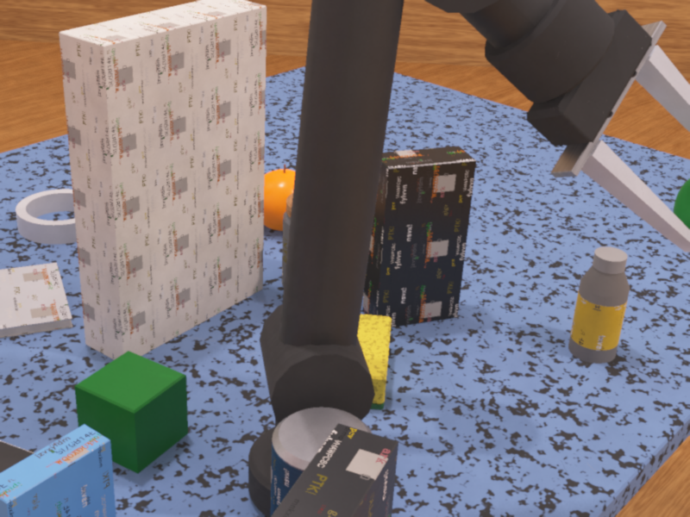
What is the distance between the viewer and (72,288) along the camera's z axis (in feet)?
3.368

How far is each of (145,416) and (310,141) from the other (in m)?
0.275

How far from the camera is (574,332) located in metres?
0.953

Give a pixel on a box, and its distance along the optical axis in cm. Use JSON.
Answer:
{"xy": [419, 235], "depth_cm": 94.9}

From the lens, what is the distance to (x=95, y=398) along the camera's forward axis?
767mm

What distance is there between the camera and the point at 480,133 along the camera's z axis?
1.495m

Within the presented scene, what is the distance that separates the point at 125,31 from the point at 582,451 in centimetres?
51.4

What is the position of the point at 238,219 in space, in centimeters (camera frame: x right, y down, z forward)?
(-10.5, -3.9, 97.2)

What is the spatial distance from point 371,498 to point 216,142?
1.563 ft

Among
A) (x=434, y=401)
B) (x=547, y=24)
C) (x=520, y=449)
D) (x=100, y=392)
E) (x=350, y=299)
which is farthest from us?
(x=434, y=401)

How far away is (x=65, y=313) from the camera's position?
0.963 metres

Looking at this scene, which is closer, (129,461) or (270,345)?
(270,345)

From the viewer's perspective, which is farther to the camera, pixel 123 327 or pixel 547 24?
pixel 123 327

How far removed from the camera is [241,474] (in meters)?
0.784

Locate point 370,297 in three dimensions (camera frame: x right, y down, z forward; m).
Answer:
(0.025, 0.039, 0.987)

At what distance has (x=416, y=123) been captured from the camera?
151.8 centimetres

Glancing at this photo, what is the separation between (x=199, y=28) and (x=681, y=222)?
42.7 centimetres

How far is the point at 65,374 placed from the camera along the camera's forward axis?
89.1cm
